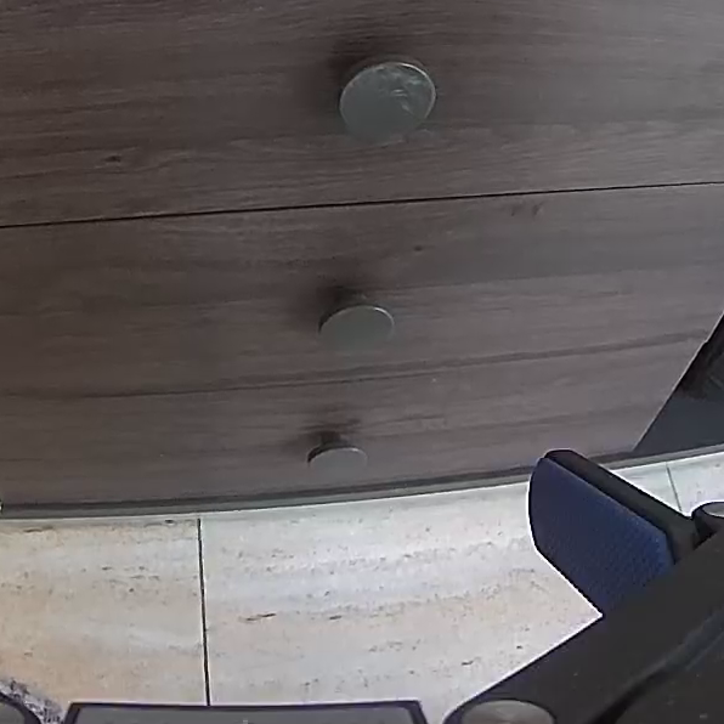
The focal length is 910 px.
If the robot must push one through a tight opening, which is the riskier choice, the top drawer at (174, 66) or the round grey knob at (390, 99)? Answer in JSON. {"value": "the top drawer"}
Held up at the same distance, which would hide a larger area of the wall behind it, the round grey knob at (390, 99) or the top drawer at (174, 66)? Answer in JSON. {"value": "the top drawer"}
